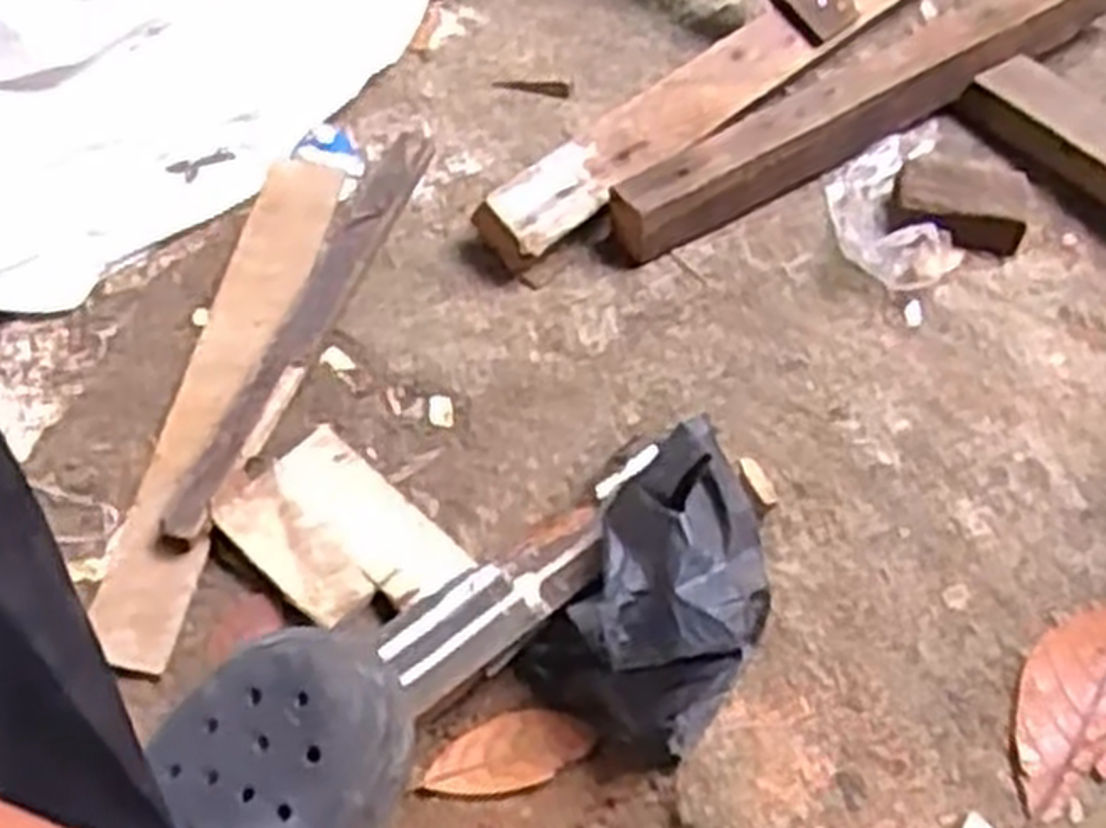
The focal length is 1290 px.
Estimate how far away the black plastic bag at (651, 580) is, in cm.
76.7
